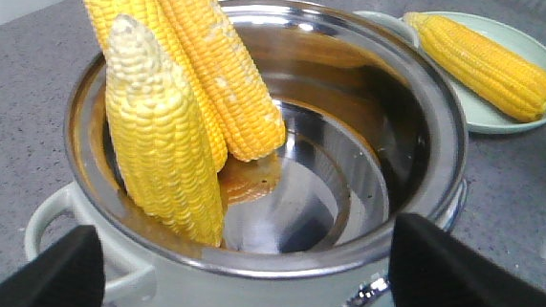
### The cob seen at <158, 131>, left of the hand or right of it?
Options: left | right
left

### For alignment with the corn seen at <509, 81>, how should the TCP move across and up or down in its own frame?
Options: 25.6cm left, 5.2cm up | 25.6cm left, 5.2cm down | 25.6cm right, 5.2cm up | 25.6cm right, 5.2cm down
25.6cm right, 5.2cm down

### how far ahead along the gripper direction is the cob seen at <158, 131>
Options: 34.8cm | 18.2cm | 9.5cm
9.5cm

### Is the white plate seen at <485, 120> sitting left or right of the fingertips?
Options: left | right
right

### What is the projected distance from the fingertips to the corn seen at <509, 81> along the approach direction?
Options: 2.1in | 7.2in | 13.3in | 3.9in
13.3in

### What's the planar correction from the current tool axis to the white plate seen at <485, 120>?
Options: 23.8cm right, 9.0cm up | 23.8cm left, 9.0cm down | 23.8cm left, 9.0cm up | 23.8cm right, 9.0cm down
23.8cm right, 9.0cm down

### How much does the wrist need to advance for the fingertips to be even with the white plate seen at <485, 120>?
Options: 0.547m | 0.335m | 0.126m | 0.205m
0.335m

